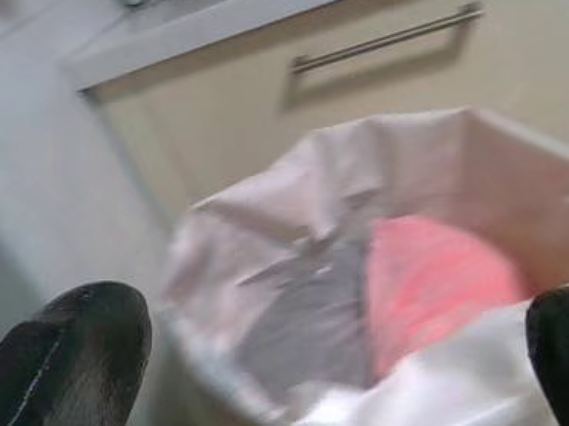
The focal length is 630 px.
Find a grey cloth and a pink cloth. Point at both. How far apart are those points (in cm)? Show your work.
Grey cloth: at (309, 337), depth ≈ 56.8 cm
Pink cloth: at (434, 276), depth ≈ 56.9 cm
Gap in the image plane ≈ 12.7 cm
Depth gap = 56.9 − 56.8 = 0.1 cm
Straight-line distance = √(gap in the image plane² + depth gap²) = √(12.7² + 0.1²) = 12.7 cm
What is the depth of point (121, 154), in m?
0.745
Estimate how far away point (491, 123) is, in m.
0.540
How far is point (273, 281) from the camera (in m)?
0.644
